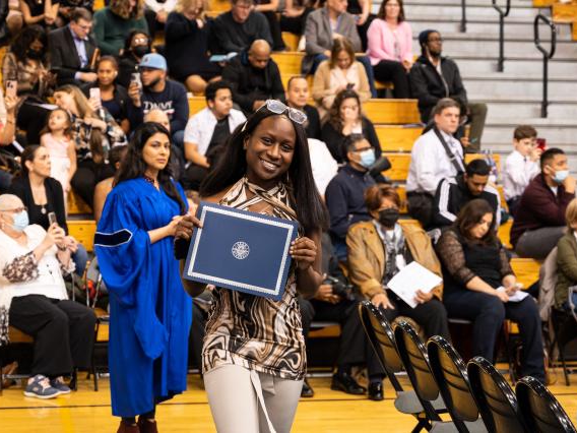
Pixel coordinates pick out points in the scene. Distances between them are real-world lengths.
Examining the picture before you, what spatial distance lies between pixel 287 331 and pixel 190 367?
6426mm

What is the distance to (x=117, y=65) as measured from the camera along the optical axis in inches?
560

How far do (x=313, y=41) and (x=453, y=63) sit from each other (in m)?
1.35

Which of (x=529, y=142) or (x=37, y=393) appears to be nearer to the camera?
(x=37, y=393)

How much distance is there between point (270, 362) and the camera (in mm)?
5288

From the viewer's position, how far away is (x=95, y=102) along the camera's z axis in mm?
13374

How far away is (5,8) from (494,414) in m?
10.3

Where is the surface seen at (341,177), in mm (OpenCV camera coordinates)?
(397, -291, 12515)

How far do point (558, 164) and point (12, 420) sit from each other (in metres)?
5.38

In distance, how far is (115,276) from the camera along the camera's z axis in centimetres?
828

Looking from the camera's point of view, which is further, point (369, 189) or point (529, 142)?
point (529, 142)

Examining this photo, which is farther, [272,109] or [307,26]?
[307,26]

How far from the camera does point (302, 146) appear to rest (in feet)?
17.8

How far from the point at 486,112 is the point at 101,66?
12.2 feet

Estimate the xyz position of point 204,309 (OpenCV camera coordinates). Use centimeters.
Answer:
(-57, 63, 1141)

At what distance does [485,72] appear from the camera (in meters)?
17.6

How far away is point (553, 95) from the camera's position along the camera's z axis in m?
17.3

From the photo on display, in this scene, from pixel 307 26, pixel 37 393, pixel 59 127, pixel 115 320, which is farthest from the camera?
pixel 307 26

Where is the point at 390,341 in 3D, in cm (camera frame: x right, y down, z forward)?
(44, 53, 721)

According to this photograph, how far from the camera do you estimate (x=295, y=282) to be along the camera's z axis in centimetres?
550

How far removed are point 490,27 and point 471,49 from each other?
0.57m

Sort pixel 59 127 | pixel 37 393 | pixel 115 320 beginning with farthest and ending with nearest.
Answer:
pixel 59 127 → pixel 37 393 → pixel 115 320

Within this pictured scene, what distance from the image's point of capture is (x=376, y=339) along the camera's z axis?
300 inches
